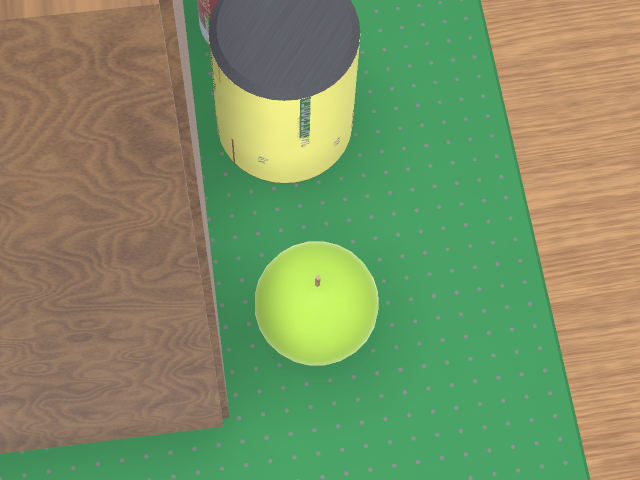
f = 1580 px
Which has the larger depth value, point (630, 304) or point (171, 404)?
point (630, 304)
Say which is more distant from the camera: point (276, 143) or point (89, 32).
point (276, 143)
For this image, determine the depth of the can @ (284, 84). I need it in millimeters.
753
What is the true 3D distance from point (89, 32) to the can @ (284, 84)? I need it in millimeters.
345
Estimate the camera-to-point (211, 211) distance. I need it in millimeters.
848
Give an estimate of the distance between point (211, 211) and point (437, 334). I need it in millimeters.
138
